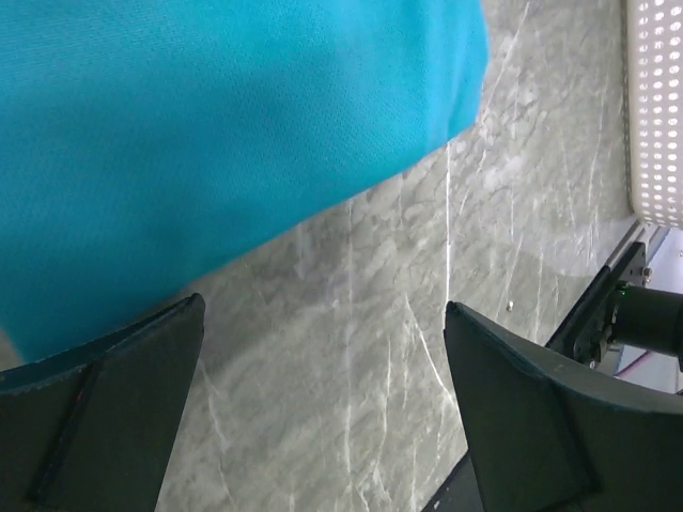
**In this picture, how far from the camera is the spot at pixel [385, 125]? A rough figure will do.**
Roughly 17 centimeters from the viewpoint.

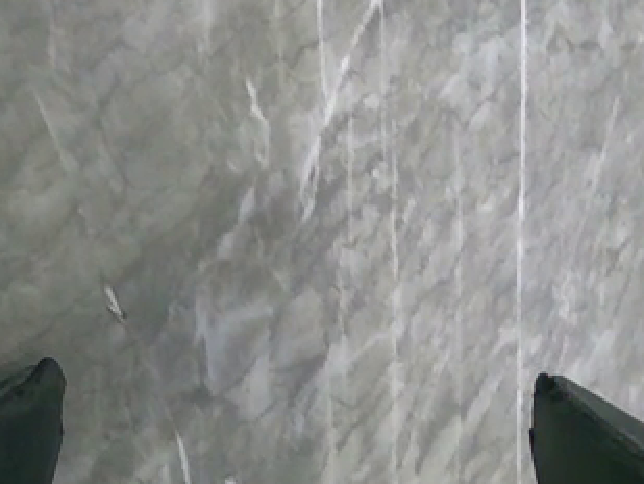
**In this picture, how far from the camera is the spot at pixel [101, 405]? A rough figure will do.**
Roughly 16 centimeters from the viewpoint.

